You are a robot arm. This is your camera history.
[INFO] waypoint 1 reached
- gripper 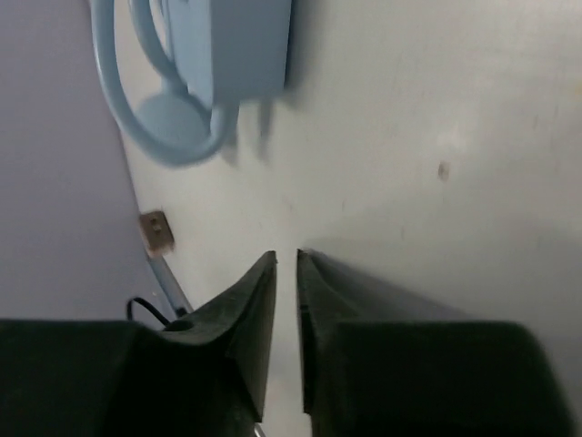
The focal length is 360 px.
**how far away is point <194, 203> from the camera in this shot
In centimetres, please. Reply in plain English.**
The depth of point <194, 203> is 27.2 centimetres.

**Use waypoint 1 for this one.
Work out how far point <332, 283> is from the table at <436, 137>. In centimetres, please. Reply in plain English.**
The vector from point <332, 283> to the table at <436, 137> has a length of 7.4 centimetres.

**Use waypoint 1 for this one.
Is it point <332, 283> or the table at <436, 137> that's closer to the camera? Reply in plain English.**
Out of point <332, 283> and the table at <436, 137>, closest to the camera is the table at <436, 137>.

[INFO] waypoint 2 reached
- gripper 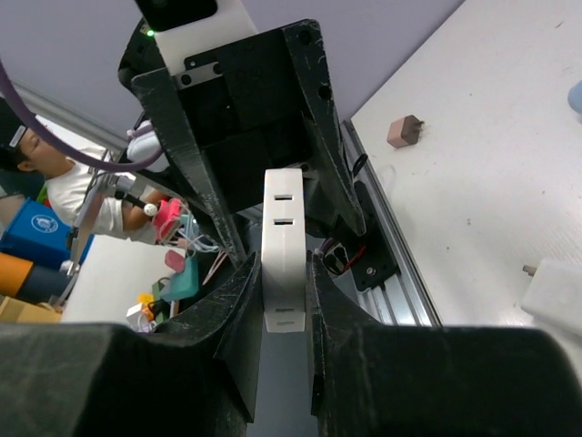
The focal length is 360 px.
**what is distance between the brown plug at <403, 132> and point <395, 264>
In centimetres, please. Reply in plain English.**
Point <395, 264> lies at a distance from the brown plug at <403, 132> of about 21.5 centimetres.

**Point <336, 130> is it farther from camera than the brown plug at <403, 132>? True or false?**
false

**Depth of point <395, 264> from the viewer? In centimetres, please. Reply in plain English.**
Measured from the camera, point <395, 264> is 48.9 centimetres away.

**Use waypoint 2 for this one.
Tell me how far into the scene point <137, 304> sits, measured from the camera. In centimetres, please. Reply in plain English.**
The distance from the camera to point <137, 304> is 133.6 centimetres.

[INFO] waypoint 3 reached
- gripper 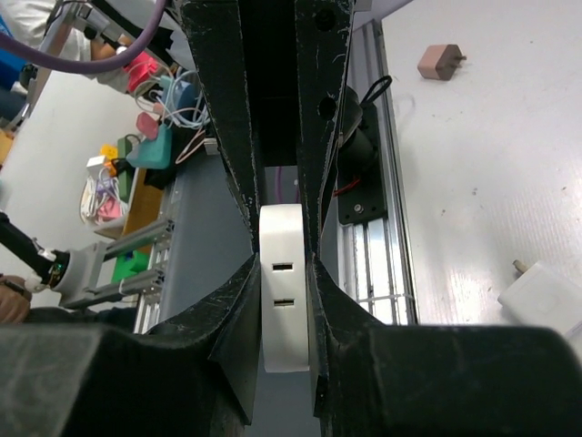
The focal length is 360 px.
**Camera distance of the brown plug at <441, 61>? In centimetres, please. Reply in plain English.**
The range from the camera to the brown plug at <441, 61> is 48.5 centimetres.

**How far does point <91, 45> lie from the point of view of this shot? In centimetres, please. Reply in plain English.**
The range from the camera to point <91, 45> is 129.3 centimetres.

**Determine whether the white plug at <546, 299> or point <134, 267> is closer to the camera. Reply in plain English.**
The white plug at <546, 299> and point <134, 267> differ in depth, and the closer of them is the white plug at <546, 299>.

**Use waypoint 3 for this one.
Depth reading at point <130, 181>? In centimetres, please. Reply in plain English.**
Point <130, 181> lies at roughly 118.1 centimetres from the camera.

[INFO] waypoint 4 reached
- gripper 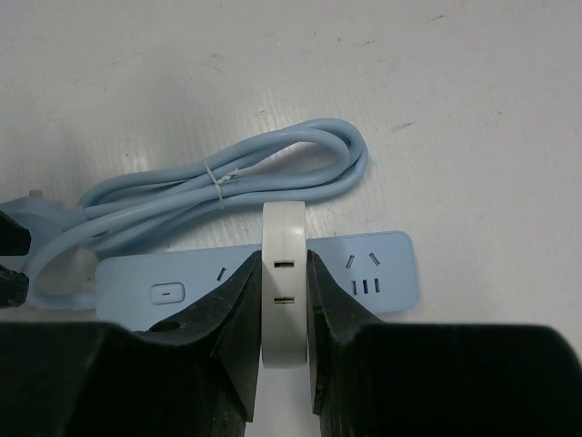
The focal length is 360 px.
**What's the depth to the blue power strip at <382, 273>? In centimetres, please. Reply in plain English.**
Relative to the camera, the blue power strip at <382, 273> sits at a depth of 19.7 centimetres.

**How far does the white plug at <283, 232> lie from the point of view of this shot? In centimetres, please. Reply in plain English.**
From the viewpoint of this photo, the white plug at <283, 232> is 13.3 centimetres away.

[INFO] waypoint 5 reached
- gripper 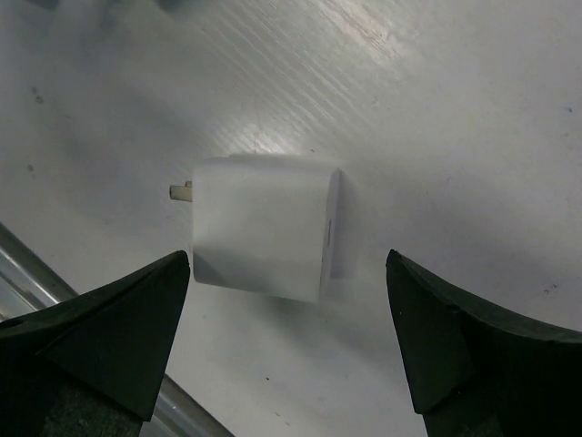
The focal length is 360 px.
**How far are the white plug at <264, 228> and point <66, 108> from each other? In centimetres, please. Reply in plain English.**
Measured in 3D, the distance from the white plug at <264, 228> to point <66, 108> is 13.3 centimetres.

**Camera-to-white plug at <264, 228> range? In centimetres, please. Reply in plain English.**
The picture puts the white plug at <264, 228> at a depth of 14.5 centimetres.

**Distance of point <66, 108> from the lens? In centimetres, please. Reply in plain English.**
Point <66, 108> has a depth from the camera of 18.8 centimetres.

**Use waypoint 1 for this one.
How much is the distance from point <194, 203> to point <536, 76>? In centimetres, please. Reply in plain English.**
Point <536, 76> lies at a distance from point <194, 203> of about 24.4 centimetres.

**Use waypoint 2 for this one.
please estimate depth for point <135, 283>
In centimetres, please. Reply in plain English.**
Point <135, 283> sits 184.0 centimetres from the camera.

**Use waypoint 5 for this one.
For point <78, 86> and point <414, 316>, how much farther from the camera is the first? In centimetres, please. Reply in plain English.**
Point <78, 86> is farther from the camera than point <414, 316> by 7.2 centimetres.

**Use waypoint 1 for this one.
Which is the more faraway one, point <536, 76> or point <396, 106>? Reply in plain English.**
Of the pair point <536, 76> and point <396, 106>, the one farther out is point <396, 106>.

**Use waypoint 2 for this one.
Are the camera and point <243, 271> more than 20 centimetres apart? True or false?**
false

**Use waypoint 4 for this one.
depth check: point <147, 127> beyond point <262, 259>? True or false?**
true

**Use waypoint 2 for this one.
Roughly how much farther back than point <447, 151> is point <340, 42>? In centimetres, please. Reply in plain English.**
Point <340, 42> is farther from the camera than point <447, 151> by 14.7 centimetres.

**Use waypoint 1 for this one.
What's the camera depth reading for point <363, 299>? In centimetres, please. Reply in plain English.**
The range from the camera to point <363, 299> is 12.3 centimetres.

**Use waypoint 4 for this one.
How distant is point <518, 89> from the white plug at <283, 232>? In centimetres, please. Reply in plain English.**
The estimated distance from point <518, 89> to the white plug at <283, 232> is 21.8 centimetres.

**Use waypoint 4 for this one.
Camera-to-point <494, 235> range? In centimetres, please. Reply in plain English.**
The distance between the lens and point <494, 235> is 23.1 centimetres.

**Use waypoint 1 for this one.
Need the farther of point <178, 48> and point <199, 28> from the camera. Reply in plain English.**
Measured from the camera, the farther of point <178, 48> and point <199, 28> is point <178, 48>.

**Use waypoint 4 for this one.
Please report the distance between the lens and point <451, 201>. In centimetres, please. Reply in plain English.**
From where the picture was taken, point <451, 201> is about 23.2 centimetres away.

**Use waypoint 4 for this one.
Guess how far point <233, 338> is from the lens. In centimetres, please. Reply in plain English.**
Looking through the camera, point <233, 338> is about 8.8 centimetres away.

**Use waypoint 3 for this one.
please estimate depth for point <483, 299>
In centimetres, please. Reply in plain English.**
The camera is separated from point <483, 299> by 36.5 centimetres.

